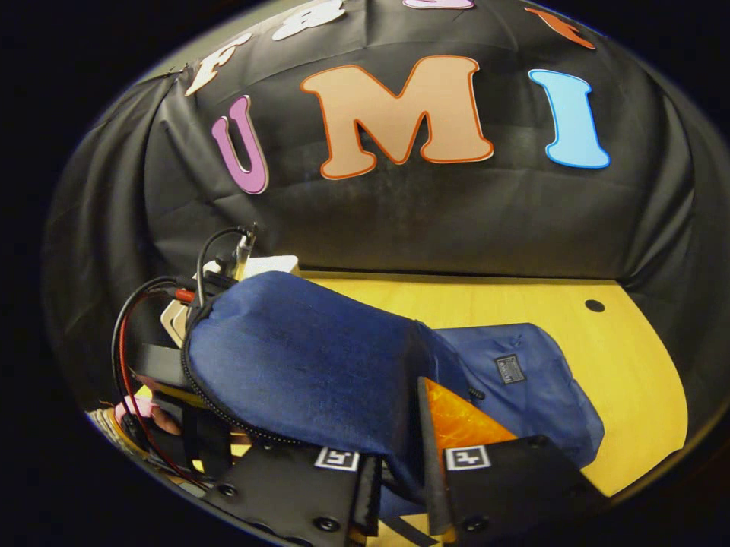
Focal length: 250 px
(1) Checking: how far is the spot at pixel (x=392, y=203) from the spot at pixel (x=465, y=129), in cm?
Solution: About 24.6 cm, straight-line.
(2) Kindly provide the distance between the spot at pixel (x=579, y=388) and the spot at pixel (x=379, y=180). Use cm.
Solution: Just about 55.7 cm.
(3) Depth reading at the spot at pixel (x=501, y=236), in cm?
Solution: Depth: 49.1 cm.
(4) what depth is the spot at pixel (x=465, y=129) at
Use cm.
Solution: Around 37.5 cm.
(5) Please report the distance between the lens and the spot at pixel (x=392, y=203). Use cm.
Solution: Approximately 52.5 cm.
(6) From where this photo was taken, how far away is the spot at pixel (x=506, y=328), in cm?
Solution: 32.8 cm or so.
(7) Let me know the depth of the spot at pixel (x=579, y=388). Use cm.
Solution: Somewhere near 18.3 cm.
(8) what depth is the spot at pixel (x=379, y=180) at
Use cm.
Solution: About 49.7 cm.
